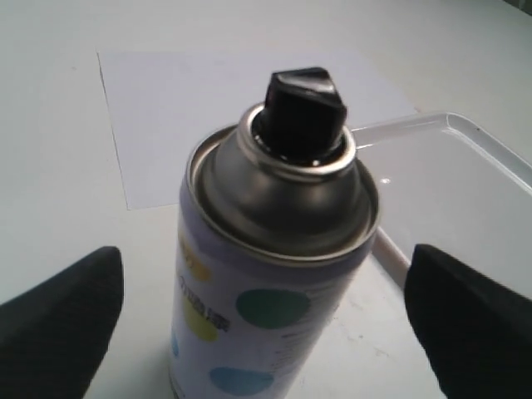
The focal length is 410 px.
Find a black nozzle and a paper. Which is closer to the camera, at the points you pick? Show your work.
Black nozzle: pixel (300, 122), depth ≈ 10.1 cm
Paper: pixel (169, 99), depth ≈ 36.2 cm
Compare the depths: 10.1 < 36.2
Answer: black nozzle
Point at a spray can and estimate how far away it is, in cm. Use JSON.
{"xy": [279, 197], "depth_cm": 10.4}
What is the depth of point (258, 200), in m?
0.10
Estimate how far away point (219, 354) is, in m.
0.14
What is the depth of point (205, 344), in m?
0.14
